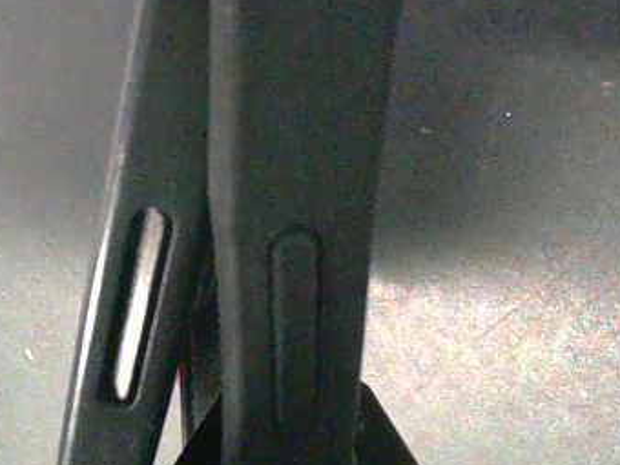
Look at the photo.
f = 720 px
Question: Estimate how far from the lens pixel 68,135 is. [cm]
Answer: roughly 21.2 centimetres

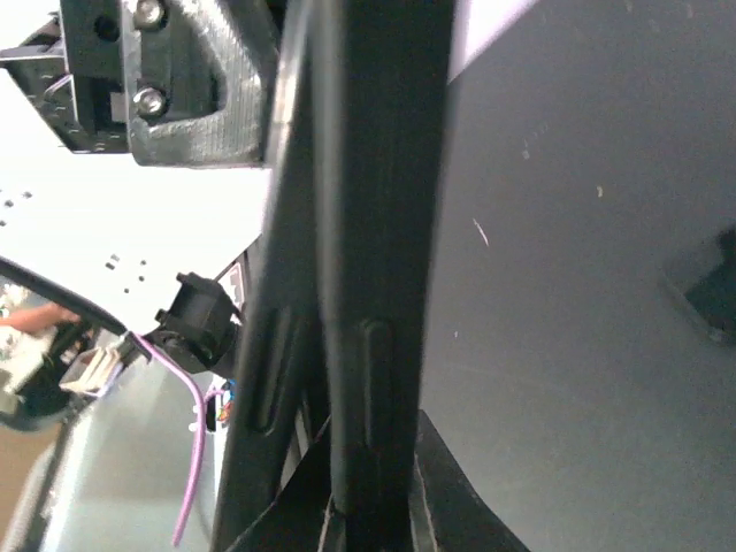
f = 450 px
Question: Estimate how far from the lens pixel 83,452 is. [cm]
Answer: roughly 77.1 centimetres

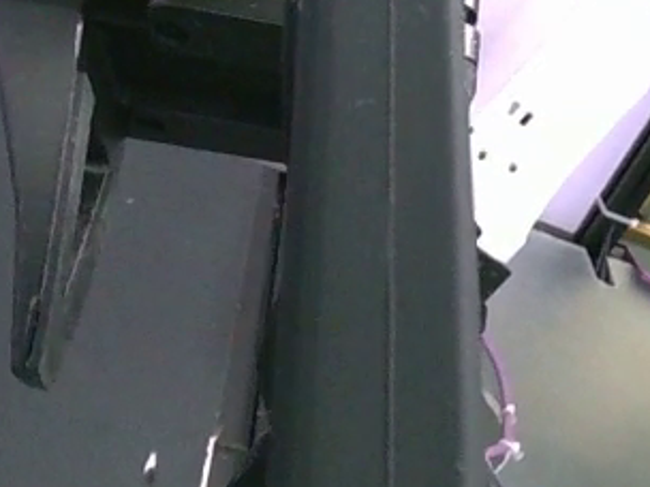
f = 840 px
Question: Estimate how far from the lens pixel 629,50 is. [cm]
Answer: roughly 41.7 centimetres

